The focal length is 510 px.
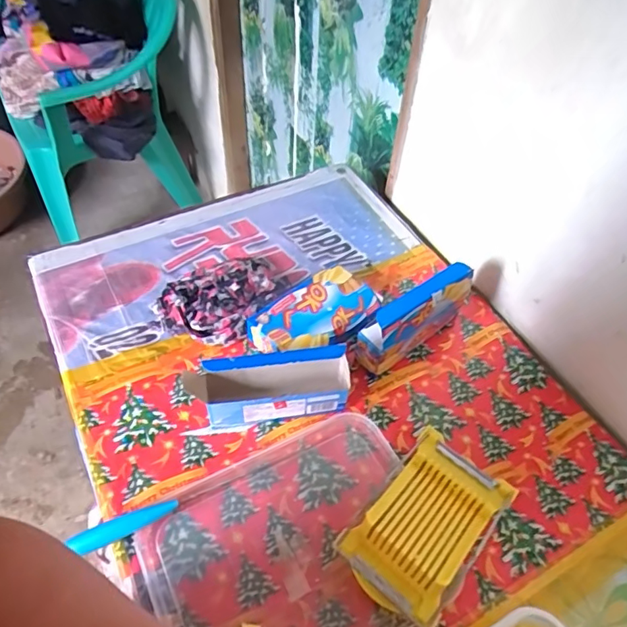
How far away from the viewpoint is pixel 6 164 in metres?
1.776

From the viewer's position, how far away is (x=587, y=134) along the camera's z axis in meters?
0.594

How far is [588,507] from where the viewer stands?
615 mm

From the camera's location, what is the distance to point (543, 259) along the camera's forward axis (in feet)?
2.289

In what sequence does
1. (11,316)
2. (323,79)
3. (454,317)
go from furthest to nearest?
1. (11,316)
2. (323,79)
3. (454,317)

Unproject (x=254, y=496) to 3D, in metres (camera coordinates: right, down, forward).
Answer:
(-0.070, 0.216, 0.606)

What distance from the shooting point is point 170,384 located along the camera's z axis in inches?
27.08

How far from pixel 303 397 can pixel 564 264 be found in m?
0.376

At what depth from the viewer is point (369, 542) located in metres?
0.550

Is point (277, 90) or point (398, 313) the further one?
point (277, 90)

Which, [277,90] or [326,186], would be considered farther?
[277,90]

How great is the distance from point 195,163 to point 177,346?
1.440 metres

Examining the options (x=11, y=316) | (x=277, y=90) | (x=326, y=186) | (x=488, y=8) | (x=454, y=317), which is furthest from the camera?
(x=11, y=316)

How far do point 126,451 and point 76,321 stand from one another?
21.7 centimetres

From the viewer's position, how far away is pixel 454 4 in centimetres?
69.6

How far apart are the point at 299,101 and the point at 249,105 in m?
0.311

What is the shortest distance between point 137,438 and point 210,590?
0.662ft

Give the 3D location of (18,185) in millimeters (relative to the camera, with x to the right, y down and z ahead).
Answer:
(-987, -429, 1721)

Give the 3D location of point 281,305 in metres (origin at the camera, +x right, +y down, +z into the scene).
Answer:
(-0.045, -0.011, 0.725)

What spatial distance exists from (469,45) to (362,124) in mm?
411

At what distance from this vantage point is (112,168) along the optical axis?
1970 mm

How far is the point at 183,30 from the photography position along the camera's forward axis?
1669 mm

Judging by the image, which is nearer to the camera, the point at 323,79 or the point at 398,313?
the point at 398,313
